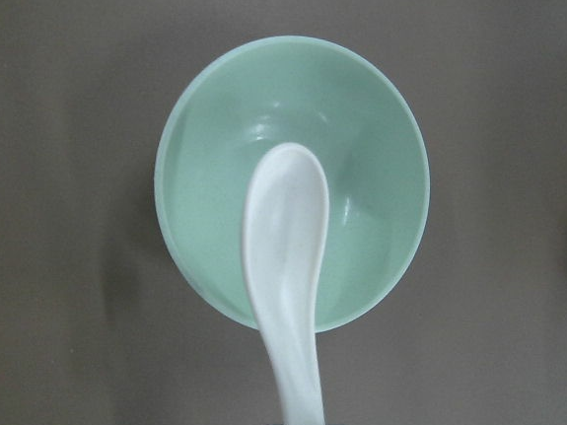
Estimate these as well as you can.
Distance from camera to the surface at (x=264, y=125): does it exceed 40 cm?
A. No
B. Yes
A.
What is the depth value of the surface at (x=232, y=410)?
A. 25.1 cm
B. 38.6 cm
A.
From the camera, how far is the surface at (x=325, y=25)?
A. 42.7 cm
B. 26.8 cm
B.
